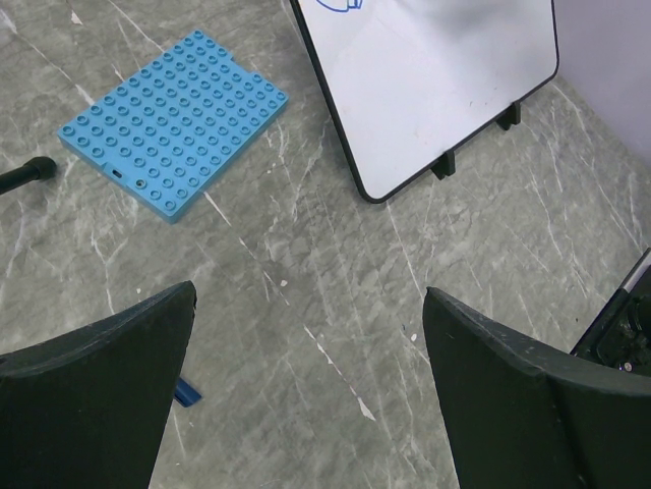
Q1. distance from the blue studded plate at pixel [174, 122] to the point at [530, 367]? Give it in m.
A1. The distance is about 0.390m.

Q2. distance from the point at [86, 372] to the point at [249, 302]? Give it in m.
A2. The distance is about 0.287m.

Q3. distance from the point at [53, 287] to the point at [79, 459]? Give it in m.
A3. The distance is about 0.299m.

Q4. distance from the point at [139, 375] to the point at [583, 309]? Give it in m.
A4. The distance is about 0.525m.

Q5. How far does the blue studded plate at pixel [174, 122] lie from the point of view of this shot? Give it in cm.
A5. The depth is 38.7cm.

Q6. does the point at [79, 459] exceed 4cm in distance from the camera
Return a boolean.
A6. True

